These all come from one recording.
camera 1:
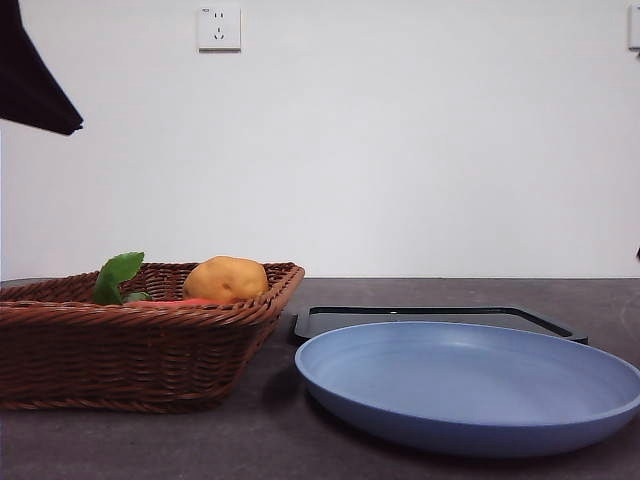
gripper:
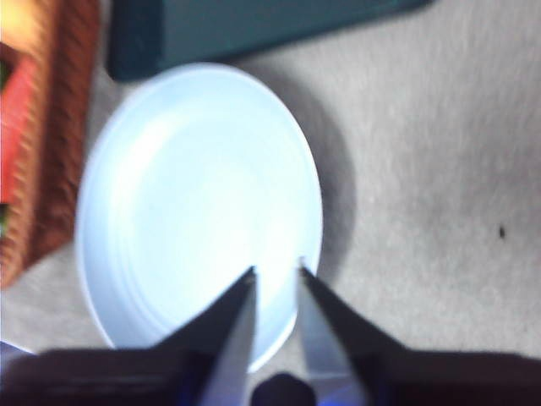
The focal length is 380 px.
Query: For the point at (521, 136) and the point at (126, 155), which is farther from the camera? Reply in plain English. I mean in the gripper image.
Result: The point at (126, 155), by depth.
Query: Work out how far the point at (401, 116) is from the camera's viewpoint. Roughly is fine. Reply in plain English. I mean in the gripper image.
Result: It's 20 centimeters away.
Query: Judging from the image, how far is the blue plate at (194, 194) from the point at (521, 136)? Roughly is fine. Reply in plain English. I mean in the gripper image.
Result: Approximately 20 centimeters.
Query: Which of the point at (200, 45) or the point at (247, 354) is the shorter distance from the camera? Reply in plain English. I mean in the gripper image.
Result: Closer: the point at (247, 354)
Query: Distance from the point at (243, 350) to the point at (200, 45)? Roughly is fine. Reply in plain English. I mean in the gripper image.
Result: Straight line: 23 centimeters.
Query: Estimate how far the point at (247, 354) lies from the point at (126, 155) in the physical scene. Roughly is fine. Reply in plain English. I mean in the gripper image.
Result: Estimated: 23 centimeters.
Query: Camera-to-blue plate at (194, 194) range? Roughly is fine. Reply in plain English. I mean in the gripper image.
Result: Depth: 27 centimeters.
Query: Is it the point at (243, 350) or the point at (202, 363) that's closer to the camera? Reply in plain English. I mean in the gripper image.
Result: The point at (202, 363) is nearer the lens.
